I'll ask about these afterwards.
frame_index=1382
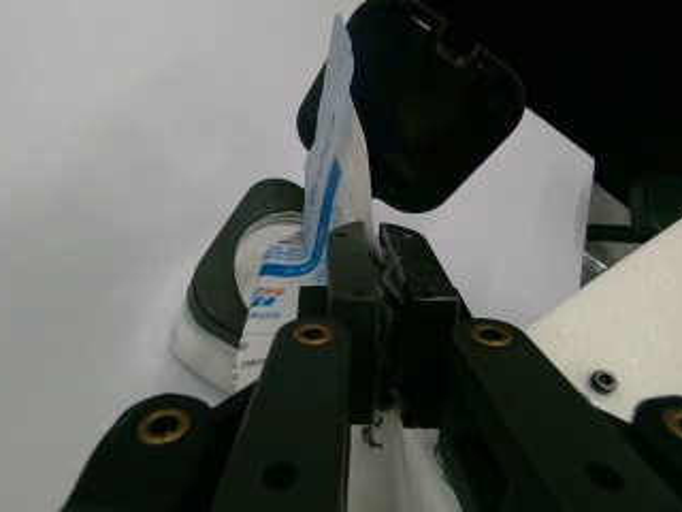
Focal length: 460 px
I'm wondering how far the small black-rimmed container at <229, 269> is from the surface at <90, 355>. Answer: roughly 9.5 cm
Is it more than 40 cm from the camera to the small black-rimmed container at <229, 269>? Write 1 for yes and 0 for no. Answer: 0
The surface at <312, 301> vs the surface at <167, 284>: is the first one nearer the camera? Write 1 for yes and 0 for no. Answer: 1
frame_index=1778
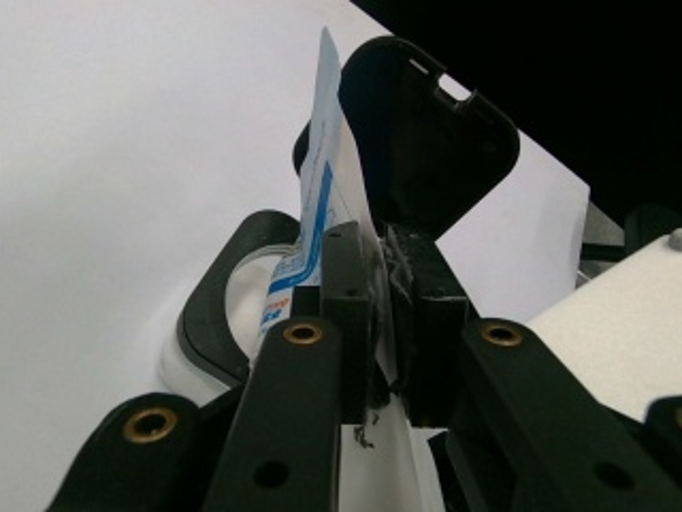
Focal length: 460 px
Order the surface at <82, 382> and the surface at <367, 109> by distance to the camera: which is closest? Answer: the surface at <367, 109>
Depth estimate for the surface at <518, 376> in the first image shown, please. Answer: roughly 6.7 cm
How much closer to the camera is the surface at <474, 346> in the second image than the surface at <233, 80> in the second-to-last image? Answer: 24.8 cm
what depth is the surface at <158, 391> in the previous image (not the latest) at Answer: roughly 21.9 cm
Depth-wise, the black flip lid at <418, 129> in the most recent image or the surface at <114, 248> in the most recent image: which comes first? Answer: the black flip lid at <418, 129> in the most recent image
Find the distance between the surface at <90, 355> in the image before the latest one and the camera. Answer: roughly 21.3 cm
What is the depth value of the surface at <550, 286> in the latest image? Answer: roughly 39.0 cm
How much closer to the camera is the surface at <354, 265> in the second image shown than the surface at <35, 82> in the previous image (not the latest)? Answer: 16.3 cm
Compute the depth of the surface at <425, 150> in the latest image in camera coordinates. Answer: roughly 17.7 cm
